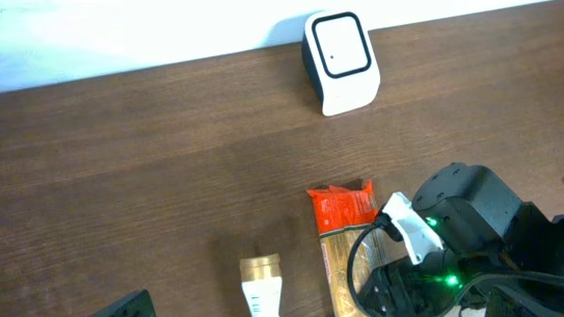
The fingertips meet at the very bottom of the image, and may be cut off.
Side offset from my fingertips to the tan cap? (in m) Leave out the unit. Use signs: + is left.

0.072

how far do the fingers have to go forward to get to the tan cap
(in m) Leave out the unit.

0.237

